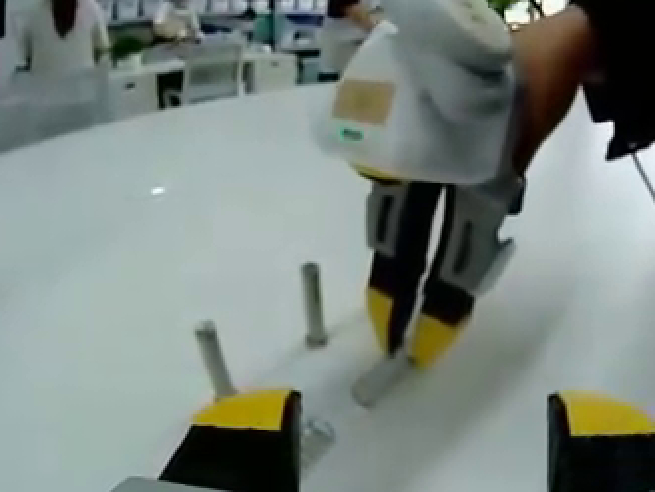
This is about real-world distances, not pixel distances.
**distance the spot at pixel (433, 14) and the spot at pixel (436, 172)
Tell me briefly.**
Around 54 millimeters, point to point.

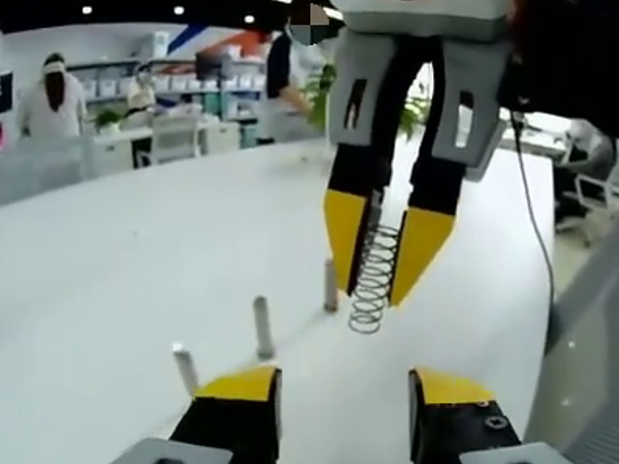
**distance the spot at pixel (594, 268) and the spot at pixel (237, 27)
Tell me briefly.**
Around 5703 millimeters, point to point.

